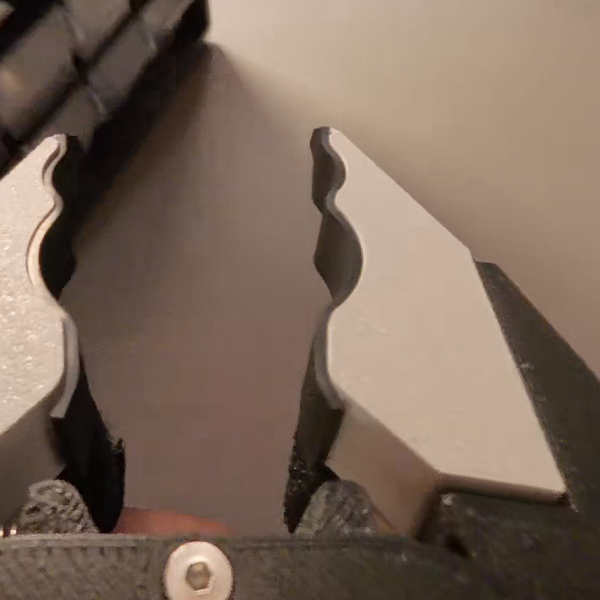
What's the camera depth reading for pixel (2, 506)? Estimated at 2.6 inches.
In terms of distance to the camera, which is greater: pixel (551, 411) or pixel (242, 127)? Pixel (242, 127).
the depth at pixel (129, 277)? Estimated at 11.0 inches.
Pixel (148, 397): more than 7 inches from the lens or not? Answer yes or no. yes
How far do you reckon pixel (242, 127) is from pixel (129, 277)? 4.8 inches
